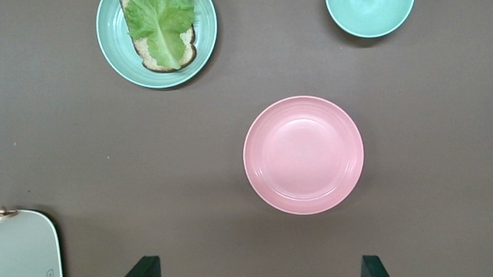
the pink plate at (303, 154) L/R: Right
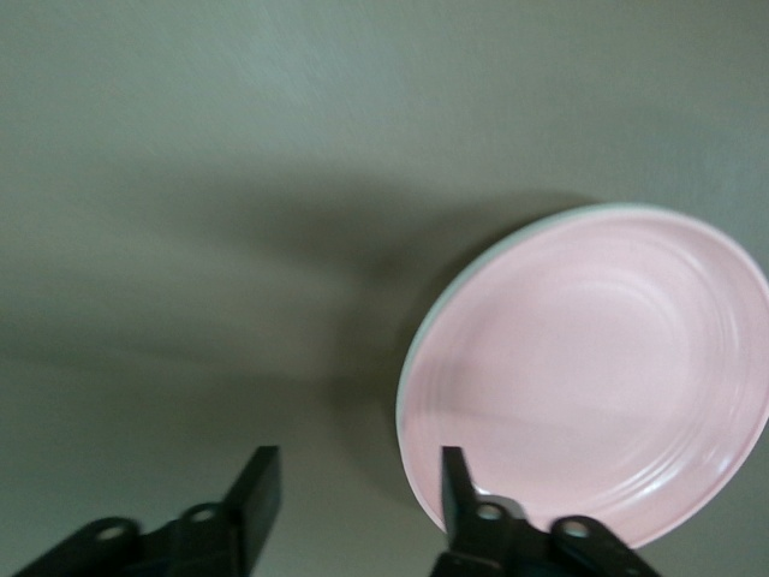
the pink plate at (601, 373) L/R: Right
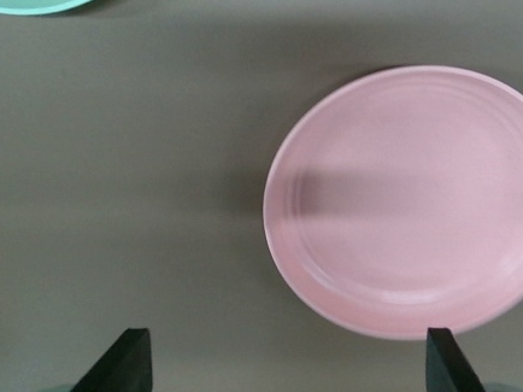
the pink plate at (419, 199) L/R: Right
